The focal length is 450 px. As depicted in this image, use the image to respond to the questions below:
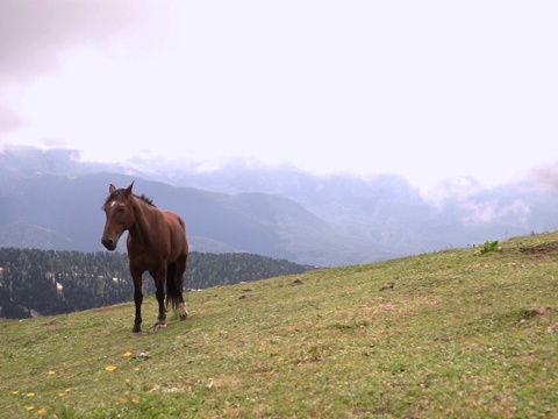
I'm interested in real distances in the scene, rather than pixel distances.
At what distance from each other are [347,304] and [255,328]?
3166 mm

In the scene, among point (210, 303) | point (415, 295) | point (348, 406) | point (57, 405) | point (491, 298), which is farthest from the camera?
point (210, 303)

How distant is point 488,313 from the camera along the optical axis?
414 inches

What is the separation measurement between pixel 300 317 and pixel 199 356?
3.80 metres

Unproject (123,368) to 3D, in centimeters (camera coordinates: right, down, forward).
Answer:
(-397, 407, 1159)

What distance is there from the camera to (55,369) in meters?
13.3

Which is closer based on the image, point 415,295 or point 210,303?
point 415,295

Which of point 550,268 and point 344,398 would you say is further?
point 550,268

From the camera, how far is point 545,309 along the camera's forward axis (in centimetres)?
982

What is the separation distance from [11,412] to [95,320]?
586 inches

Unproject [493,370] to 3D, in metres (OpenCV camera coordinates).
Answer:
(3.59, 2.70, 7.31)

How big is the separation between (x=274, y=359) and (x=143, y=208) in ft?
28.0

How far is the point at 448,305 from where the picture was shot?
39.3 ft

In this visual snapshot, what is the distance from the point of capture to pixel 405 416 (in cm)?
640

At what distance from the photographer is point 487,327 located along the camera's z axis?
9.69 m

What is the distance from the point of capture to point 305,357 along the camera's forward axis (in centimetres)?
957

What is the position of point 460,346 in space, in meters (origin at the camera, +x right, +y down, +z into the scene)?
(3.66, 2.75, 8.81)

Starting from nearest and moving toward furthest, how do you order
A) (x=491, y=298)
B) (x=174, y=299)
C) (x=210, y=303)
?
(x=491, y=298)
(x=174, y=299)
(x=210, y=303)

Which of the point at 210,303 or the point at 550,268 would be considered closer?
the point at 550,268

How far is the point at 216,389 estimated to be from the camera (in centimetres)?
847

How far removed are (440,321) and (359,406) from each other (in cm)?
477

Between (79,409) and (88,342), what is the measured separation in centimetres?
853

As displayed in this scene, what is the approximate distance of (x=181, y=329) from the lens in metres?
15.4
